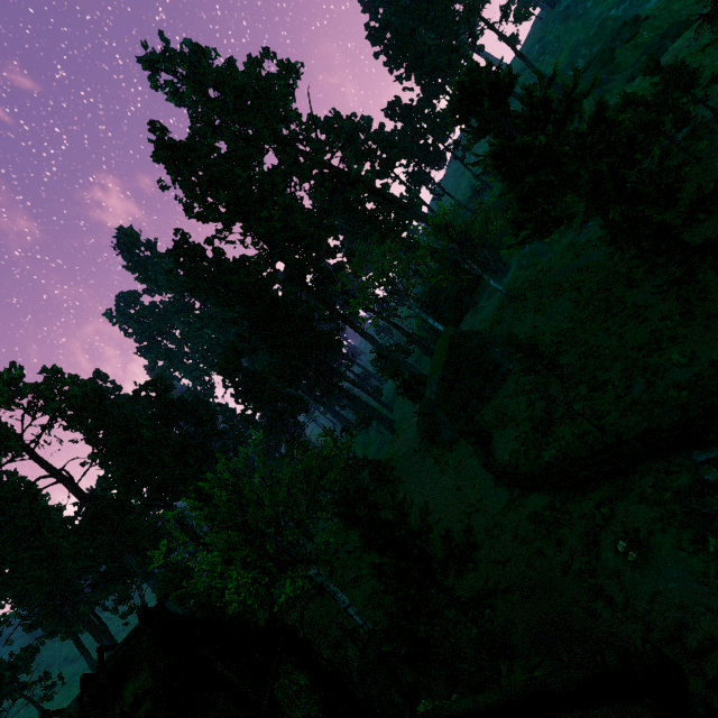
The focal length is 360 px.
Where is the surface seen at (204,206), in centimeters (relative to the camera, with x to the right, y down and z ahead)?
(-1805, -1778, 4200)

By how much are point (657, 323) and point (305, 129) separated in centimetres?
4849

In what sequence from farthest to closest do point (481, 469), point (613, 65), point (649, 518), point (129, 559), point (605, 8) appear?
point (605, 8)
point (613, 65)
point (129, 559)
point (481, 469)
point (649, 518)

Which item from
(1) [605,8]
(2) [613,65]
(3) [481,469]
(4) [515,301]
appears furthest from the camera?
(1) [605,8]

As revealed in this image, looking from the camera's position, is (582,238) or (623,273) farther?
(582,238)

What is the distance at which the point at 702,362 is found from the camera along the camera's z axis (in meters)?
10.6

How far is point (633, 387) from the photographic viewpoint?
42.4 ft

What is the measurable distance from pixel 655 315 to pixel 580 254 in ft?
43.4

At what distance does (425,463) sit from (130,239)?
8203 cm

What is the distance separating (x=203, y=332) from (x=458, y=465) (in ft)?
219

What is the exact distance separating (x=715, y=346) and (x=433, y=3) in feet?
235

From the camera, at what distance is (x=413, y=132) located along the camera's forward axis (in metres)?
61.5

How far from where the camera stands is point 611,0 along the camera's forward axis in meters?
55.7

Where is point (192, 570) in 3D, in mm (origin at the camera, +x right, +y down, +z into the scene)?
(-29540, 37498, 63656)

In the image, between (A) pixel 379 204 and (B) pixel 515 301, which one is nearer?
(B) pixel 515 301

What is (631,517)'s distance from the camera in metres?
9.00

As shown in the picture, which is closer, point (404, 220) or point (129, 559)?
point (129, 559)

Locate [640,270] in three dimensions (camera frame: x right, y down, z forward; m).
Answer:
(8.94, -2.80, 11.42)

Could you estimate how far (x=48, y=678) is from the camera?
47094 mm

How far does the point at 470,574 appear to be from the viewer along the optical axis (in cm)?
1350

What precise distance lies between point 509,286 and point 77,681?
11267 centimetres

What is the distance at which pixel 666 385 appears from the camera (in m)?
11.0

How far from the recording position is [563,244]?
114ft
